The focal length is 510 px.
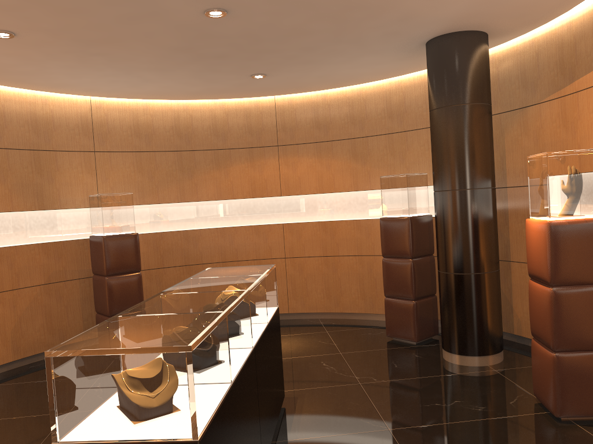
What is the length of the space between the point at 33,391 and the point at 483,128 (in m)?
5.23

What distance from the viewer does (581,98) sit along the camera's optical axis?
466 centimetres

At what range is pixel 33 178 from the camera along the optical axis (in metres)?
6.29

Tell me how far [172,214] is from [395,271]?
3.31 meters

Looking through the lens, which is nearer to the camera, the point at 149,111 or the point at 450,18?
the point at 450,18

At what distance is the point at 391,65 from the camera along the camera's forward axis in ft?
20.1

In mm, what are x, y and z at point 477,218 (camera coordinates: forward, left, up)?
(5054, -1781, 31)

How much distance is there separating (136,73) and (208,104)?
1.81 m

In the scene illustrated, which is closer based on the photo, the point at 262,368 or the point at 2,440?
the point at 262,368

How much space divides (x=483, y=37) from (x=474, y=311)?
270cm

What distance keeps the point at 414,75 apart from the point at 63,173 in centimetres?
470

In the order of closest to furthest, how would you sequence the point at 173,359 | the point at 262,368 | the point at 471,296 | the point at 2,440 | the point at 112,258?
1. the point at 173,359
2. the point at 262,368
3. the point at 2,440
4. the point at 471,296
5. the point at 112,258

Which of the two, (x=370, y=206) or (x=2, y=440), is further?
(x=370, y=206)

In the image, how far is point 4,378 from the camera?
570 cm

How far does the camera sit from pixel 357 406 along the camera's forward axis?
14.2 feet

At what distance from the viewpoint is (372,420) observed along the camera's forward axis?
4034 mm

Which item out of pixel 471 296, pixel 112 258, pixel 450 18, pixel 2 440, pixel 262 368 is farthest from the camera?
pixel 112 258

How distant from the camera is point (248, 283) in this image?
11.4 feet

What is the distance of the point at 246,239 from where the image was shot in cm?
763

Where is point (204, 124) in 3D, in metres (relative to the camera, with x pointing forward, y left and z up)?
(7.50, 1.34, 1.42)

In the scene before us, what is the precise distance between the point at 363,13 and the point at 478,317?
3070mm

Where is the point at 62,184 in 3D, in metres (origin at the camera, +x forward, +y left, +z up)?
(6.57, 2.99, 0.49)

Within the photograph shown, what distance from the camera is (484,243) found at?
507cm
